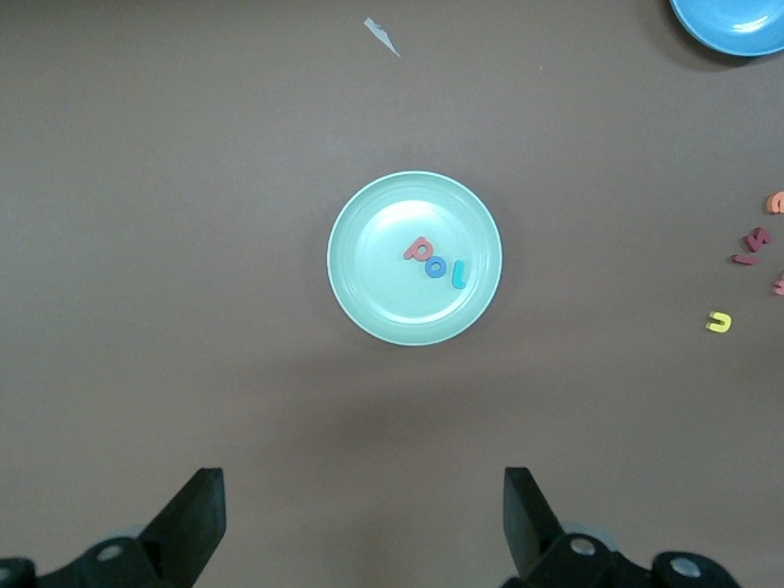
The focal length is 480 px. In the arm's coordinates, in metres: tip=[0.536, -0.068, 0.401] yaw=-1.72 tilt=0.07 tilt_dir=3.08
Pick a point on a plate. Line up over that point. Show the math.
Plate: pixel (414, 241)
Going straight down, the gripper lands at: (385, 298)
Offset right in the image ≈ 0.036 m
Offset up in the image ≈ 0.066 m
Image right, in the arm's axes = (cos(yaw), sin(yaw)) = (cos(-1.72), sin(-1.72)) = (-0.149, -0.989)
Image up, in the arm's axes = (-sin(yaw), cos(yaw)) = (0.989, -0.149)
Move = offset right · image right + offset up · image up = 0.036 · (-0.149, -0.989) + 0.066 · (0.989, -0.149) = (0.060, -0.045) m
New position = tip + move = (0.536, -0.068) + (0.060, -0.045) = (0.596, -0.113) m
Length of the move = √(0.060² + (-0.045)²) = 0.075 m
Lined up to begin with (within 0.02 m)? 0.075 ≥ 0.02, so no
